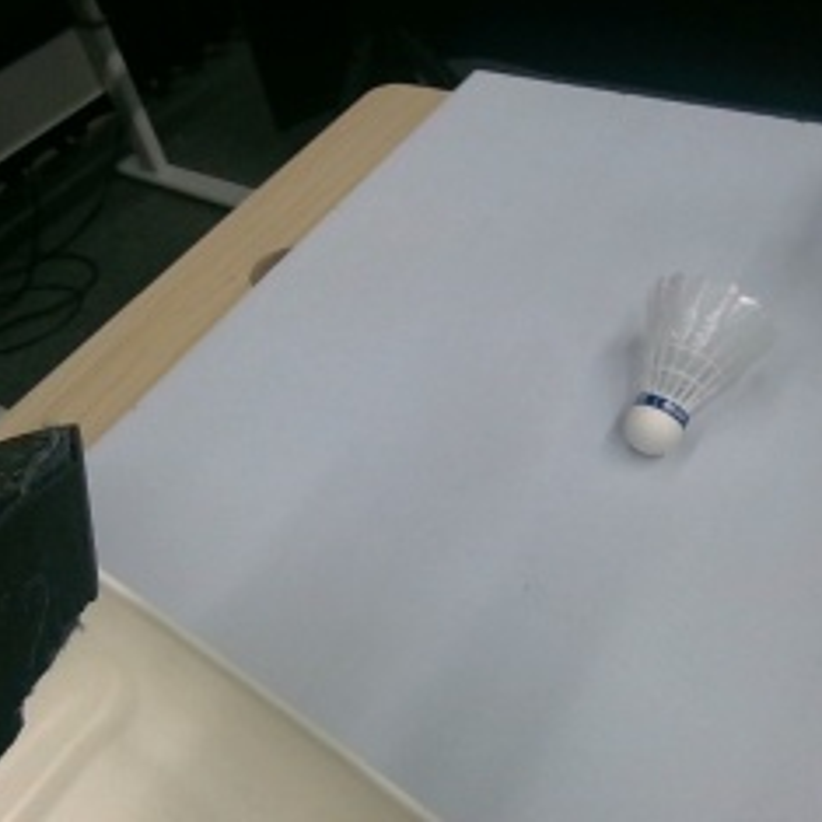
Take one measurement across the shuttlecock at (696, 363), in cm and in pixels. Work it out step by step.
Actual size ≈ 7.4 cm
Edge pixels: (679, 438), (715, 281)
Size in pixels = sqrt((715 - 679)^2 + (438 - 281)^2) = 161 px
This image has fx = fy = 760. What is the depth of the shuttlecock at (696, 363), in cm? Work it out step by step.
Distance = focal length * actual size / size in pixels = 760 * 7.4 / 161 = 34.9 cm
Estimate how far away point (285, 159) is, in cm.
188.8
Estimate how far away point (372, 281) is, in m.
0.488
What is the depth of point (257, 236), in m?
0.564
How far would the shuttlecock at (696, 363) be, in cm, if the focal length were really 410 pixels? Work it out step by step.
Distance = focal length * actual size / size in pixels = 410 * 7.4 / 161 = 18.8 cm
